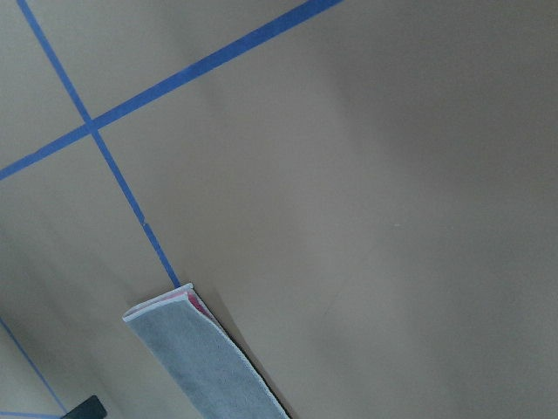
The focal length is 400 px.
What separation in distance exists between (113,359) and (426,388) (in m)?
0.403

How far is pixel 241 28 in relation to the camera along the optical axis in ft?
0.938

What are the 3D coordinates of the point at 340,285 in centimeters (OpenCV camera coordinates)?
(5.3, 6.6, 34.8)

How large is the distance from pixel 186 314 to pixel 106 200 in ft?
0.486

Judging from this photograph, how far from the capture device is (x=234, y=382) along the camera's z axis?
459 millimetres

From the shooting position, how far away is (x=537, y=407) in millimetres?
326

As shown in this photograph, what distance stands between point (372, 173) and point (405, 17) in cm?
10.4

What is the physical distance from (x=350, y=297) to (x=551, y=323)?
0.148 metres

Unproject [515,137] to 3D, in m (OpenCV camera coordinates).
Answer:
(0.147, -0.044, 0.249)

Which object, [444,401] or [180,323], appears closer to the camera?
[444,401]

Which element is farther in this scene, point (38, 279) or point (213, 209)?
point (38, 279)

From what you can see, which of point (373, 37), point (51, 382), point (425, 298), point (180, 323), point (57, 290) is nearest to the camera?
point (373, 37)

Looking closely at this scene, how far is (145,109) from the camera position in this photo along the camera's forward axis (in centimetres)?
34.8

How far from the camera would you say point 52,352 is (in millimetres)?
603

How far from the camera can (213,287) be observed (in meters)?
0.411

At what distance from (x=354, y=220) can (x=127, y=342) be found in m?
0.360

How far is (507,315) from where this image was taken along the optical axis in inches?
11.88

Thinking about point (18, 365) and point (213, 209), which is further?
point (18, 365)

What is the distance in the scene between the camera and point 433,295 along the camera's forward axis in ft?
1.046

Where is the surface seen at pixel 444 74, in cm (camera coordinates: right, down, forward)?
(10.2, -8.3, 25.0)

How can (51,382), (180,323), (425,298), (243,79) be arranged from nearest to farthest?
(243,79), (425,298), (180,323), (51,382)

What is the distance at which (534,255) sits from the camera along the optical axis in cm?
27.6

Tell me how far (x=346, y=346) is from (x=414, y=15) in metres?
0.280
